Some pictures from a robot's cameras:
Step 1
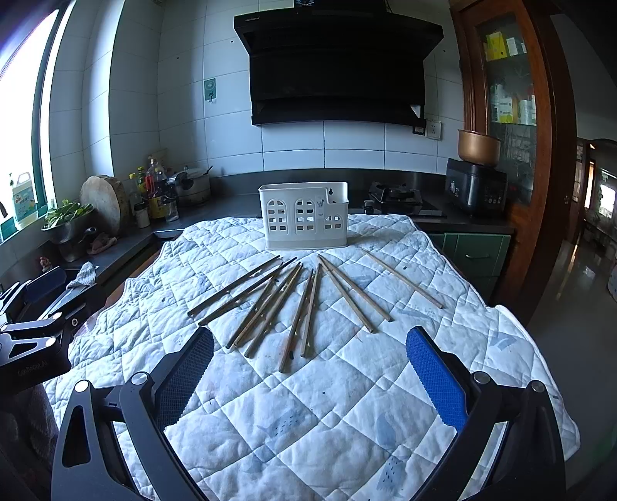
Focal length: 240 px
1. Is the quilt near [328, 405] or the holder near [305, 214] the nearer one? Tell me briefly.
The nearer one is the quilt.
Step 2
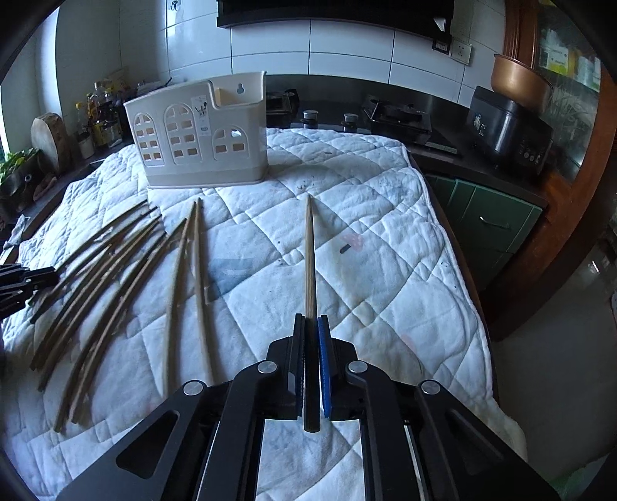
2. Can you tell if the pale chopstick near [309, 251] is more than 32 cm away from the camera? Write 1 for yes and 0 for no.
0
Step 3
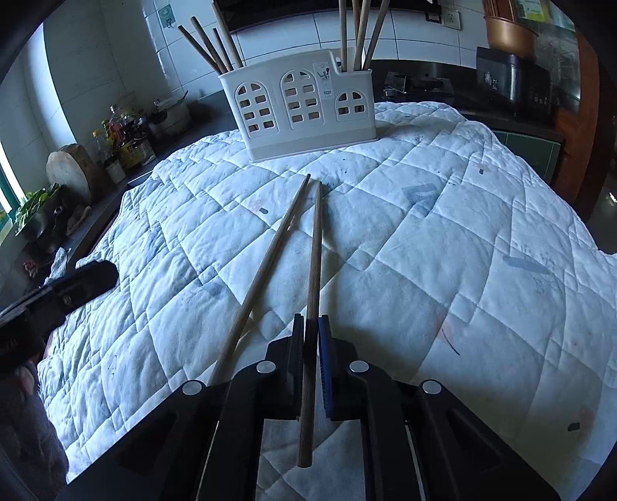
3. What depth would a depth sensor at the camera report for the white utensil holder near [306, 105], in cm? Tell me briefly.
The camera is 25.6 cm from the white utensil holder near [306, 105].
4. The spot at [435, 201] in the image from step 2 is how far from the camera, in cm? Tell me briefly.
29.4 cm from the camera.
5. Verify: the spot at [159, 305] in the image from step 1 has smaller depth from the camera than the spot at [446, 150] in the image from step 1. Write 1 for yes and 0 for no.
1
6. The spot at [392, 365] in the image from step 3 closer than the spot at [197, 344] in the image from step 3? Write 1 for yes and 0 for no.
1
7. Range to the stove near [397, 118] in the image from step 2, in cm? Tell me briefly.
Roughly 59.5 cm from the viewpoint.
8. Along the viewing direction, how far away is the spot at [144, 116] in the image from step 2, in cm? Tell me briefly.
The spot at [144, 116] in the image from step 2 sits about 20.5 cm away.
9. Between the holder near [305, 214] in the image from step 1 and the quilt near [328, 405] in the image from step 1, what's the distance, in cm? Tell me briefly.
It comes to 38.7 cm.
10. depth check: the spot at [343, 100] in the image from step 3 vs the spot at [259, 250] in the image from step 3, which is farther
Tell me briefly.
The spot at [343, 100] in the image from step 3 lies farther out.
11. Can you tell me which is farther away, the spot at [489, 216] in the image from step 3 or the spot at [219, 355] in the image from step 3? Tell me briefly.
I'd go with the spot at [489, 216] in the image from step 3.
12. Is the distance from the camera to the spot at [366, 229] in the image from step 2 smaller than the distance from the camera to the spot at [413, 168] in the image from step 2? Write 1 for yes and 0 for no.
1
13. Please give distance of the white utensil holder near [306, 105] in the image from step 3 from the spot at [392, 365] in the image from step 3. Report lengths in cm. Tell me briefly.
They're about 29.7 cm apart.
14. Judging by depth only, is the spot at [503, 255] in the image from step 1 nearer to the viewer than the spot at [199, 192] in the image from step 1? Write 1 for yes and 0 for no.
1
